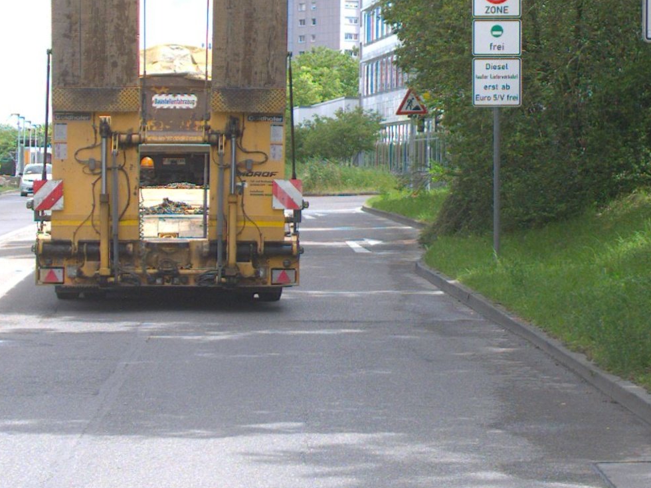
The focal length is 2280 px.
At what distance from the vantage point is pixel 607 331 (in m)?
17.4

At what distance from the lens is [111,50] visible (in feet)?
68.7

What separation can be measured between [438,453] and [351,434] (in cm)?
86

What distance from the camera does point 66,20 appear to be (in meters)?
20.7

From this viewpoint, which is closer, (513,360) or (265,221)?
(513,360)

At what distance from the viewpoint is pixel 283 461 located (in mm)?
11259

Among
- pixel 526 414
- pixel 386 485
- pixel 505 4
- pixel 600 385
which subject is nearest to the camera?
pixel 386 485

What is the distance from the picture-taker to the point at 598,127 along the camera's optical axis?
33665 millimetres

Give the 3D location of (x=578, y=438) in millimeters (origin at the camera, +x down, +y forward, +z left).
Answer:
(1048, 12418, -1376)

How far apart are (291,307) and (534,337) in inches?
157

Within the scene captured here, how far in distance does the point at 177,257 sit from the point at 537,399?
25.0ft

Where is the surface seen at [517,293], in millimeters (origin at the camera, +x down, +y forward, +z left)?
(471, 21839, -1835)

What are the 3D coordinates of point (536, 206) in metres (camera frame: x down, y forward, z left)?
(-0.52, 32.02, -2.97)

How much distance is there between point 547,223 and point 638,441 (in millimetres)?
20516

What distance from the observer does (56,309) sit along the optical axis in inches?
851

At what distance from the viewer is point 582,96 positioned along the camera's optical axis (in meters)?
31.6

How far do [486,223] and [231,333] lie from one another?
53.1 ft

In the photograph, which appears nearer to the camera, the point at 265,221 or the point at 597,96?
the point at 265,221

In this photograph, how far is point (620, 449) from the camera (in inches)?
479

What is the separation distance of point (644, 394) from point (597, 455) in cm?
203

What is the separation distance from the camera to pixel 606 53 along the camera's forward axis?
112ft

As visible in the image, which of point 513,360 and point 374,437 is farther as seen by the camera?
point 513,360

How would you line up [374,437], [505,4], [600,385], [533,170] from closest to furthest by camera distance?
[374,437] < [600,385] < [505,4] < [533,170]
